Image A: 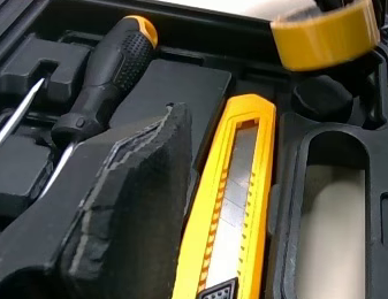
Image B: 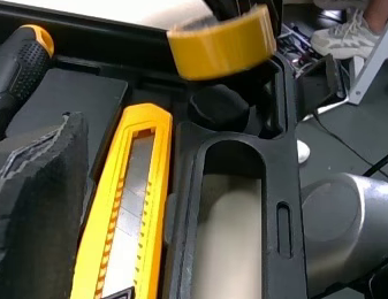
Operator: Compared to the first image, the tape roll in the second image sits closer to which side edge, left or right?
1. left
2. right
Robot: 1. left
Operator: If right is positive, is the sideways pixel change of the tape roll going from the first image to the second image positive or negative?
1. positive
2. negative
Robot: 2. negative
